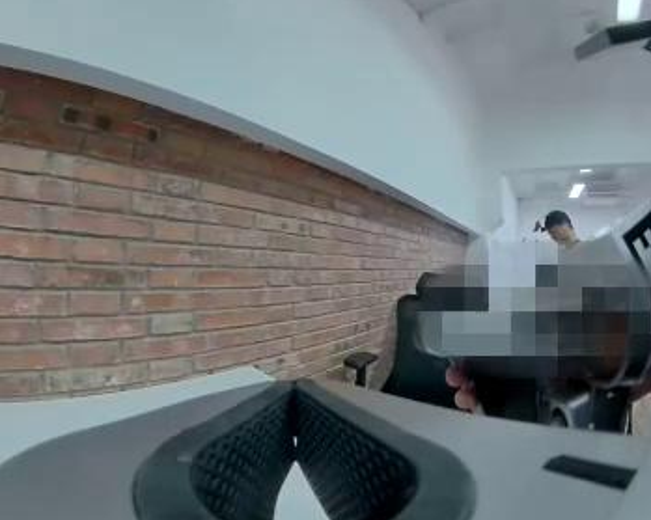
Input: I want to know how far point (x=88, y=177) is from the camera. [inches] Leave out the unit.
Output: 18.1
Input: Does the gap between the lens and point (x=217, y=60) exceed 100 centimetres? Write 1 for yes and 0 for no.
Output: 0
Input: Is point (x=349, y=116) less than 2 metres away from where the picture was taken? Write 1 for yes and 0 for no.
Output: 1
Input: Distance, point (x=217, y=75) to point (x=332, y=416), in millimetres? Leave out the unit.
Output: 690
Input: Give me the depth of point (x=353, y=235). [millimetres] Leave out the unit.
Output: 1205
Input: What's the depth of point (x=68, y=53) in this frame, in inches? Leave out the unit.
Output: 11.8
